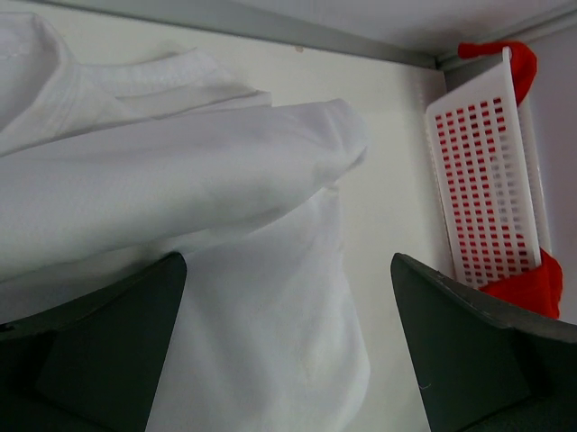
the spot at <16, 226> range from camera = 103mm
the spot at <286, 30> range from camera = 268mm
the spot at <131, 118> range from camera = 155mm
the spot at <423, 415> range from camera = 367mm
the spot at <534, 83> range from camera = 569mm
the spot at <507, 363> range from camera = 70mm
